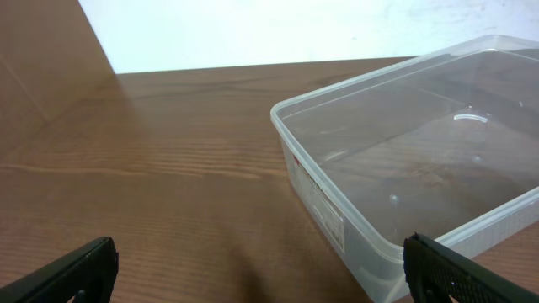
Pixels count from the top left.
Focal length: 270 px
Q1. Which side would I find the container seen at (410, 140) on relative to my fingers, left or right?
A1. It's right for the container seen at (410, 140).

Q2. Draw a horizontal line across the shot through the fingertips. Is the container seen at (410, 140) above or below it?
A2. The container seen at (410, 140) appears above the fingertips in the shot.

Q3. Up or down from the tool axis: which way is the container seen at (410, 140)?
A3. Shift down.

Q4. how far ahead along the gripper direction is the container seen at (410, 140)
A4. 258 millimetres.

